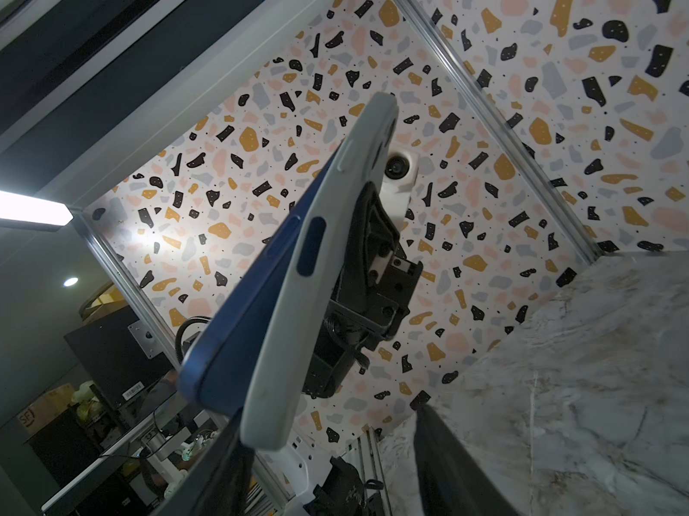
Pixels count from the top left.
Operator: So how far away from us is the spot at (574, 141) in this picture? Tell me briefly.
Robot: About 0.653 m from the camera.
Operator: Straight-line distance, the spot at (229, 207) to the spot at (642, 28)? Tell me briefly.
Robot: Straight line: 0.871 m.
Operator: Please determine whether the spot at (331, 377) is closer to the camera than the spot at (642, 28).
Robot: Yes.
